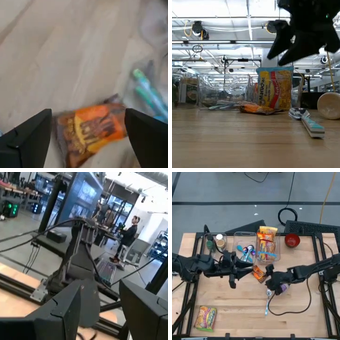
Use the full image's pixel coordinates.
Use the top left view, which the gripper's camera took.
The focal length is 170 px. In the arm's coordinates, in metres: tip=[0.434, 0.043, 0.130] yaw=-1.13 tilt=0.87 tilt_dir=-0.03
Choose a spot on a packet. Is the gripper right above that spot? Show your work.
Packet: pixel (90, 130)
Spot straight below the gripper: (35, 133)
Gap right in the image ≈ 0.071 m
Gap up in the image ≈ 0.007 m
Image right, in the arm's axes = (cos(yaw), sin(yaw)) = (cos(-1.13), sin(-1.13)) = (0.427, -0.904)
Image up, in the arm's axes = (-sin(yaw), cos(yaw)) = (0.904, 0.427)
Move = gap right * image right + gap up * image up = 0.071 * (0.427, -0.904) + 0.007 * (0.904, 0.427) = (0.037, -0.061) m
Target = tip + move = (0.434, 0.043) + (0.037, -0.061) = (0.471, -0.018) m
Length of the move = sqrt(0.037^2 + (-0.061)^2) = 0.071 m
Lined up (within 0.02 m)? 0.071 >= 0.02, so no
